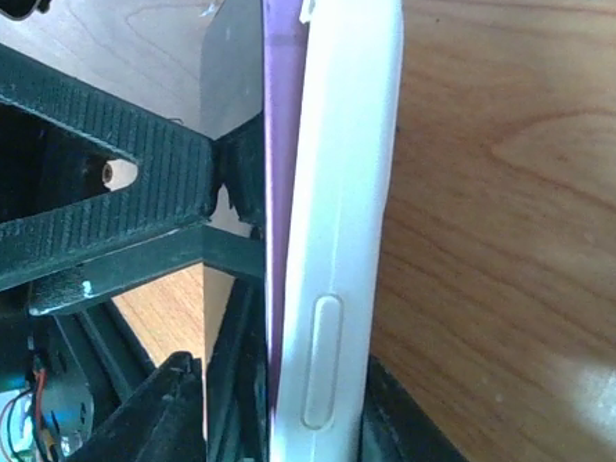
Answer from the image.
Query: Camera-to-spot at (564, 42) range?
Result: Approx. 86 millimeters
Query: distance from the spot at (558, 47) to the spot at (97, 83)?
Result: Approx. 214 millimeters
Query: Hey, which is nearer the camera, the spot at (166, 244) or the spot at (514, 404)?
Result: The spot at (514, 404)
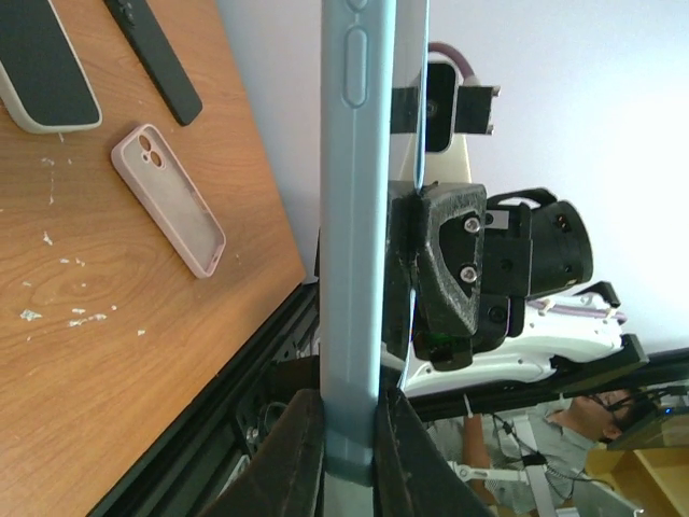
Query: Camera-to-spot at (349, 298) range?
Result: Approx. 76 millimeters
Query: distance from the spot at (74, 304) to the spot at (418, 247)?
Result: Approx. 264 millimeters
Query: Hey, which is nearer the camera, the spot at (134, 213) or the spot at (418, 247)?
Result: The spot at (418, 247)
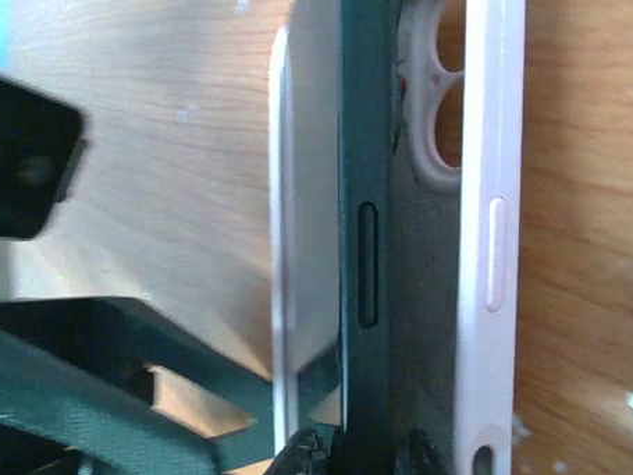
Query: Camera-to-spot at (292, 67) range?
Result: Approx. 124 millimeters
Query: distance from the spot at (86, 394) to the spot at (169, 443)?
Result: Approx. 20 millimeters
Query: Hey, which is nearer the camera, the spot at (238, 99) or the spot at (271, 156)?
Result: The spot at (271, 156)
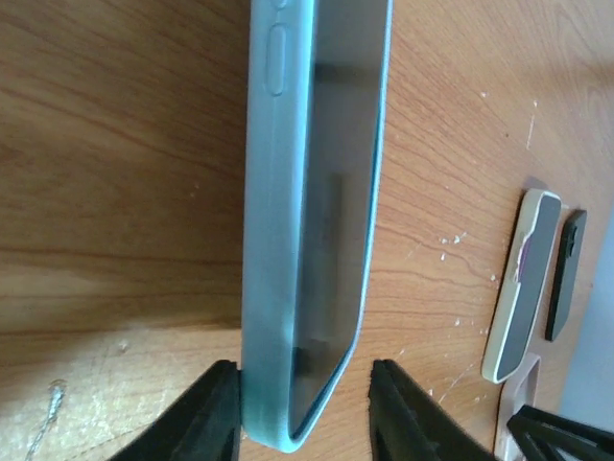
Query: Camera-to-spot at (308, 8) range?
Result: Approx. 71 millimeters
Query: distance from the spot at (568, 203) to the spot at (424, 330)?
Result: Approx. 297 millimeters
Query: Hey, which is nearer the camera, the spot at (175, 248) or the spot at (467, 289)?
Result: The spot at (175, 248)
